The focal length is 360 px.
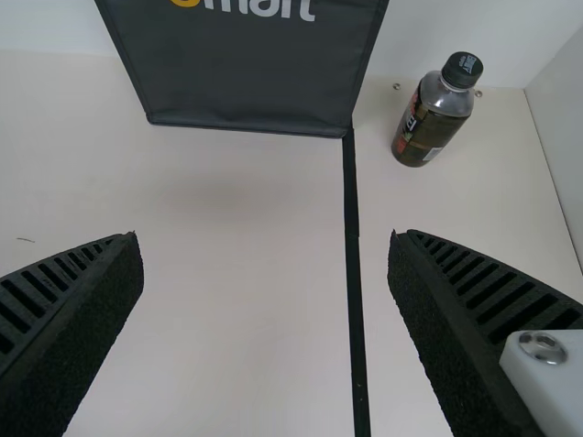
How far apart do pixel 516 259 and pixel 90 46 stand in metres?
0.710

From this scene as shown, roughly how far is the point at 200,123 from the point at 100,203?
0.177 meters

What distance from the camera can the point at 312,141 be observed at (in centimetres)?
53.6

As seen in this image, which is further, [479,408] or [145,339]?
[145,339]

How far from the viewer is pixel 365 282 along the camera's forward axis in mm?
447

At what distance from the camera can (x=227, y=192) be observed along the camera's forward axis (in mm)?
489

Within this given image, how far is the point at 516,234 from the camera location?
1.614 ft

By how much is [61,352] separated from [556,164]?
0.644m

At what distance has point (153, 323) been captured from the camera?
16.13 inches

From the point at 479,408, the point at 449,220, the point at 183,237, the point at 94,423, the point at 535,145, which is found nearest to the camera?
the point at 479,408

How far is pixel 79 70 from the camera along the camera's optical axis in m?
0.566

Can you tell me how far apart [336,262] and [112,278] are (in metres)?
0.379

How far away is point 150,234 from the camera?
45.6 centimetres

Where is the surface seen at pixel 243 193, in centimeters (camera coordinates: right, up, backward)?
(-6.5, 3.4, -49.0)

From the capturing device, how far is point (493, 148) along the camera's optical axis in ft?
1.819

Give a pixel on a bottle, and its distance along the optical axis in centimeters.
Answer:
(434, 113), 43.1 centimeters

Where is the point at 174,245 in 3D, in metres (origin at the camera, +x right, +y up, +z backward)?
(-0.147, -0.035, -0.452)

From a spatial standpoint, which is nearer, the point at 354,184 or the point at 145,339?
the point at 145,339
